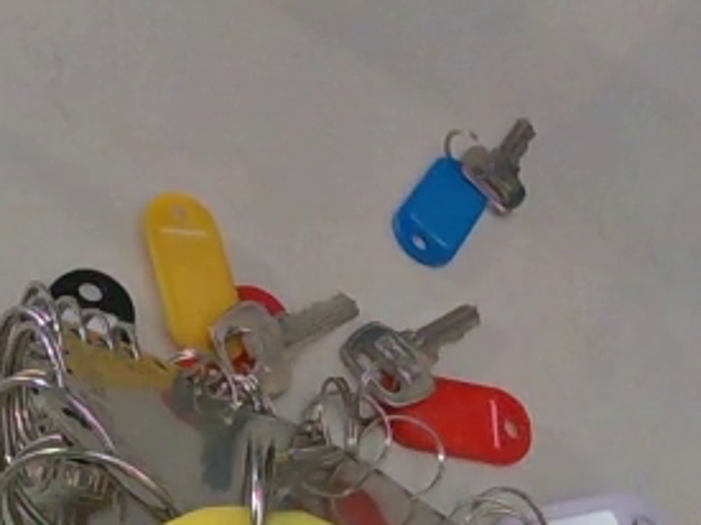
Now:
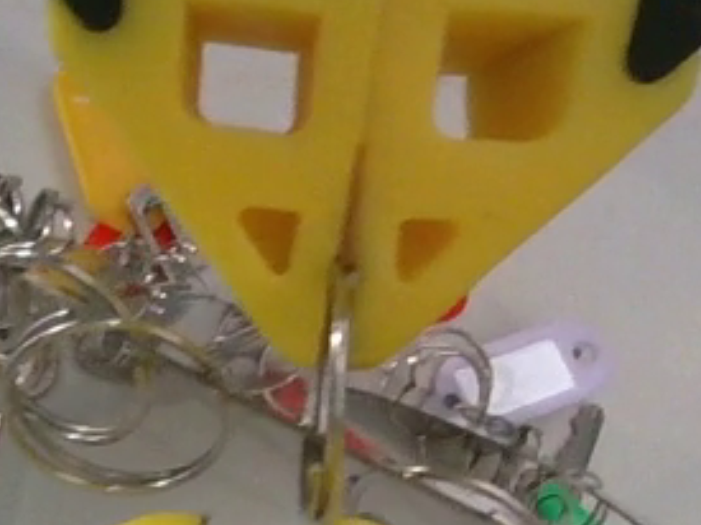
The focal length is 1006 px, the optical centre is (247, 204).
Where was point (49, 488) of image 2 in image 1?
out of view
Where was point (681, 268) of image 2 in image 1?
out of view
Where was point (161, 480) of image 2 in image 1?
out of view
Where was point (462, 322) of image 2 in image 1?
[525, 460]
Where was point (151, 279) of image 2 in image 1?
[229, 405]
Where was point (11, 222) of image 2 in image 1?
moved
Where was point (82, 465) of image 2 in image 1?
out of view
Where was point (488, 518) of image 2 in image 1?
out of view
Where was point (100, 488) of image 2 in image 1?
out of view
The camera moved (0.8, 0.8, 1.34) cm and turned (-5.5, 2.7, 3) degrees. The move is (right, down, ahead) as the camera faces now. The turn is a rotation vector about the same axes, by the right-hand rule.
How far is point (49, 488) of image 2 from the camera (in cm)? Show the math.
In image 1: out of view, so can't triangulate
Depth ≈ 19.7 cm
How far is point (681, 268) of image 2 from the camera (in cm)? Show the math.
In image 1: out of view, so can't triangulate
Depth ≈ 32.1 cm
